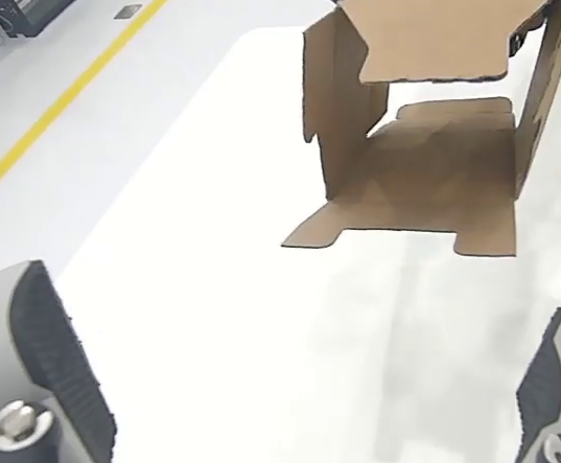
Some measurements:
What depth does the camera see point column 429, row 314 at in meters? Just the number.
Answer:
0.377
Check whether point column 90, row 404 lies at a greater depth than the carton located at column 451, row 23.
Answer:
no
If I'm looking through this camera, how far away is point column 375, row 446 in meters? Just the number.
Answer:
0.325
